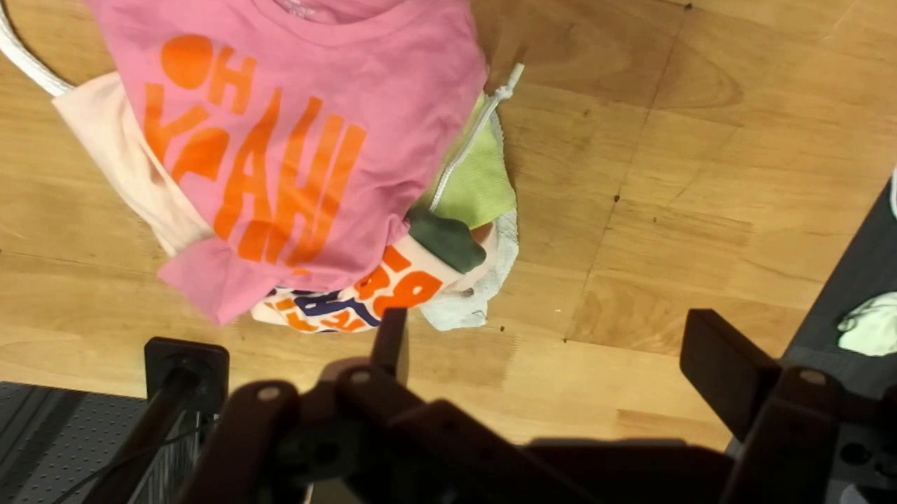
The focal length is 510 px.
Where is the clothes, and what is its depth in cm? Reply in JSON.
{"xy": [301, 161], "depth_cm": 33.9}
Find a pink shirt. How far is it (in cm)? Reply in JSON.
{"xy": [406, 105], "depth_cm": 32.3}
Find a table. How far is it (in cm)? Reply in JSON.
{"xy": [666, 231], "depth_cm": 46.4}
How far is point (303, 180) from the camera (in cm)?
34.1
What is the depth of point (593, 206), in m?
0.451
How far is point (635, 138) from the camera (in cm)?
42.4
